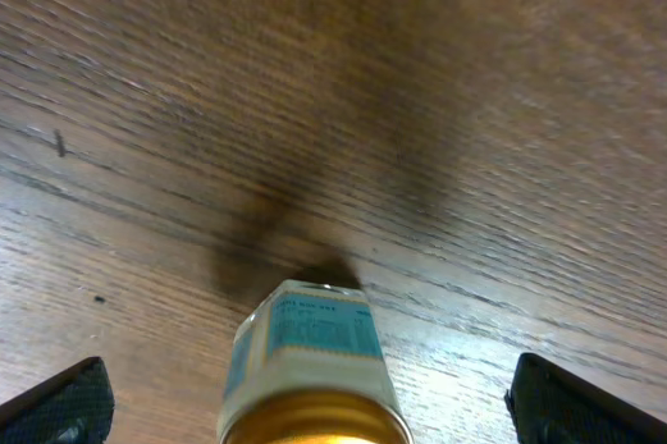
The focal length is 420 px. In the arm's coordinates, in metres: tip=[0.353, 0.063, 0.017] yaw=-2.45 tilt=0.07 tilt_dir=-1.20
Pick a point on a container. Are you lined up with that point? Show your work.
Container: at (309, 397)
Where the gripper would land: (309, 307)
Error right in the picture ~ 0.000 m
Error up in the picture ~ 0.011 m, ignoring height (the point only appears below the landing spot because of the viewpoint)
Picture right, in the arm's axes = (cos(yaw), sin(yaw)) = (cos(-2.45), sin(-2.45)) = (-0.770, -0.638)
Picture up, in the arm's axes = (-sin(yaw), cos(yaw)) = (0.638, -0.770)
Move = error right * picture right + error up * picture up = 0.000 * (-0.770, -0.638) + 0.011 * (0.638, -0.770) = (0.007, -0.008) m
Goal = tip + move = (0.353, 0.063) + (0.007, -0.008) = (0.360, 0.055) m
Distance to move = sqrt(0.007**2 + (-0.008)**2) = 0.011 m
Lined up (within 0.02 m)? 0.011 < 0.02, so yes
